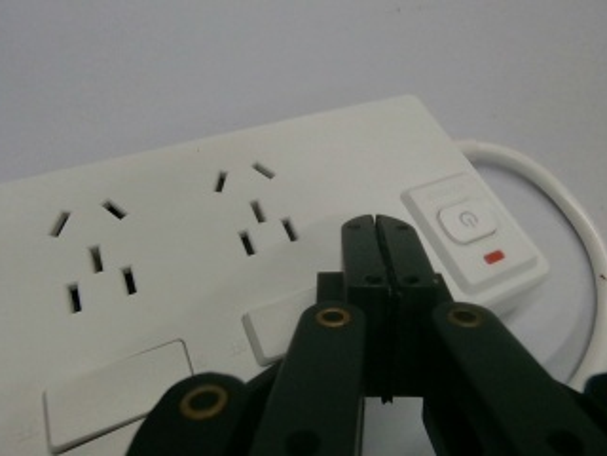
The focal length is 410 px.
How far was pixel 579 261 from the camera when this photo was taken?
0.149m

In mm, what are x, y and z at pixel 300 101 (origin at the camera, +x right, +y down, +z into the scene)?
(-1, -56, 184)

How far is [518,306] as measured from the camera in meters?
0.137

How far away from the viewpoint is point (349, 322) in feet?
0.230

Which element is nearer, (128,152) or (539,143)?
(128,152)

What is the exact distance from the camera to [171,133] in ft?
0.549

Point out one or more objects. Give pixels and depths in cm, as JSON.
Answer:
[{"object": "power button", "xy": [469, 223], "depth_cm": 12.1}]

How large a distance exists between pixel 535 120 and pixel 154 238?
0.587 feet

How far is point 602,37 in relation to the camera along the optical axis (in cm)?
24.1

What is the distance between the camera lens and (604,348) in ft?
0.411

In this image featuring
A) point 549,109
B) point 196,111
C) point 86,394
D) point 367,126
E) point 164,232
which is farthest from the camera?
point 549,109

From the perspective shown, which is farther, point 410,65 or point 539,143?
point 410,65

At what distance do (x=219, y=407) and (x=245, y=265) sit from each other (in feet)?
0.185

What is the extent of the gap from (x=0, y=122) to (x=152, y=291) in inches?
4.42

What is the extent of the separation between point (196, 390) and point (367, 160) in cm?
9.5

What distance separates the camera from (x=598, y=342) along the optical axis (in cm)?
12.7

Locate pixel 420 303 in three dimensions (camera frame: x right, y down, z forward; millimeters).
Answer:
(22, 14, 76)

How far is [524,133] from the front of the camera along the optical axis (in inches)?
7.26
